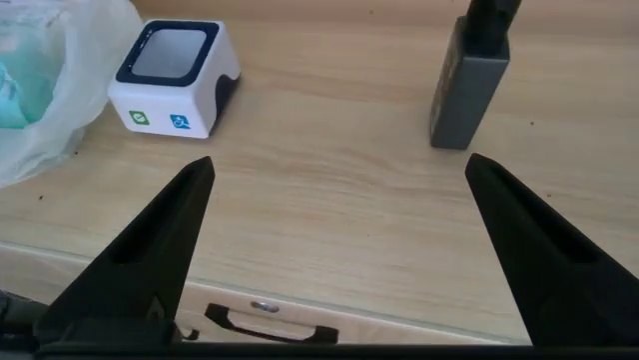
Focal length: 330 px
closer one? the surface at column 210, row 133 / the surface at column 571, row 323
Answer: the surface at column 571, row 323
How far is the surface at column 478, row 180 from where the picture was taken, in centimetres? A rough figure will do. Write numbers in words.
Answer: eleven centimetres
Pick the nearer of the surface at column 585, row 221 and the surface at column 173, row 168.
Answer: the surface at column 585, row 221
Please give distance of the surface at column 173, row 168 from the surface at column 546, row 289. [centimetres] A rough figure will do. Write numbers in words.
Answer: thirty-two centimetres
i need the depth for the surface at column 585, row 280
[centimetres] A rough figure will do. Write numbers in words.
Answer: seven centimetres
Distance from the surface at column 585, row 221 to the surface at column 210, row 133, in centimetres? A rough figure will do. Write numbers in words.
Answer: thirty-four centimetres
